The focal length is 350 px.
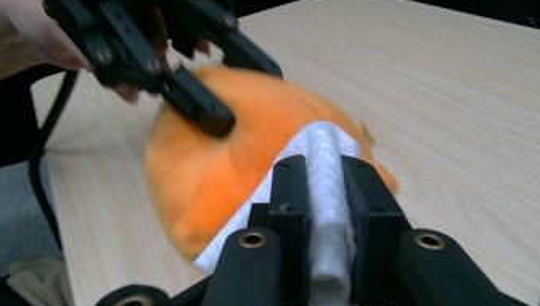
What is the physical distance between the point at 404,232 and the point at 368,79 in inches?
14.07

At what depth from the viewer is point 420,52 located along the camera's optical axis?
442mm

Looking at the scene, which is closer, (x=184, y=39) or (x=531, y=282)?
(x=531, y=282)

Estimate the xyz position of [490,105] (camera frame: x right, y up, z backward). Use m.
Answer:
(0.216, 0.046, -0.331)

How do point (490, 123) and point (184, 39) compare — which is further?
point (490, 123)

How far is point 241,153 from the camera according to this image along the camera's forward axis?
164 millimetres

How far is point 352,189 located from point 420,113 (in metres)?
0.283

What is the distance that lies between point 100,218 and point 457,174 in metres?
0.280

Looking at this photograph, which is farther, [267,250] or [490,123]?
[490,123]

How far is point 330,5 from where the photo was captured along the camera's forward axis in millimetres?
637

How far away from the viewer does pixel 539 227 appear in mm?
218

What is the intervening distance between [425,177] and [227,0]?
0.629 ft

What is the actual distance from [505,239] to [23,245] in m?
1.472

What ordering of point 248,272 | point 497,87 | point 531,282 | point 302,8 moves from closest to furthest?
point 248,272 < point 531,282 < point 497,87 < point 302,8

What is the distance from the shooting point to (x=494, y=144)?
287mm

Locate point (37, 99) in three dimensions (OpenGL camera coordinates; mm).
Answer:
(-301, 70, -465)

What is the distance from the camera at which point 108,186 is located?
1.005ft

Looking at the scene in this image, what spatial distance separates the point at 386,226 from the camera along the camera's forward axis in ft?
0.232

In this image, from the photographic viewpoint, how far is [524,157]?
27.0 cm

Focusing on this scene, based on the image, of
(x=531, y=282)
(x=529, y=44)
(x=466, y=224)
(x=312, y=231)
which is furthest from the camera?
(x=529, y=44)

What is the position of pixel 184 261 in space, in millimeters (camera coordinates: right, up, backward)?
(-57, -72, -233)

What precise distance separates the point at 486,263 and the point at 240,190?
16.0cm

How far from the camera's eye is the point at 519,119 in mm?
309
